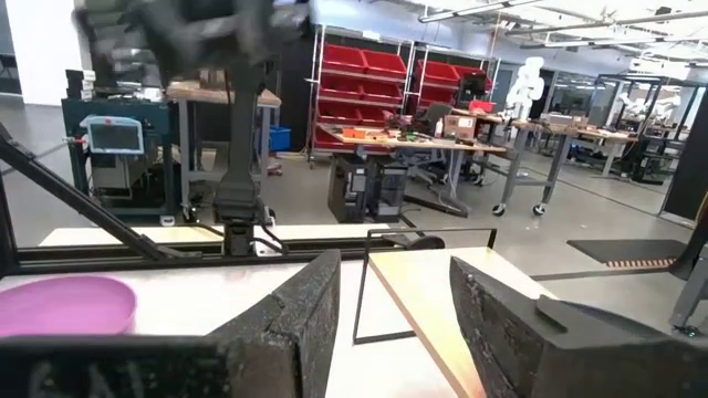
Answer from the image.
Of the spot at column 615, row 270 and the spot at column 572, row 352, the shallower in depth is the spot at column 572, row 352.
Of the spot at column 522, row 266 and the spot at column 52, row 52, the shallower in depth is the spot at column 522, row 266.
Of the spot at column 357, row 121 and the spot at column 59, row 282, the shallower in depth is the spot at column 59, row 282.
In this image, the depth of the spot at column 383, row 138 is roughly 3.09 meters.
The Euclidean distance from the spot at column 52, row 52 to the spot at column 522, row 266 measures 4.98 meters.
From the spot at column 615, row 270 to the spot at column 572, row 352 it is 3.34 meters.
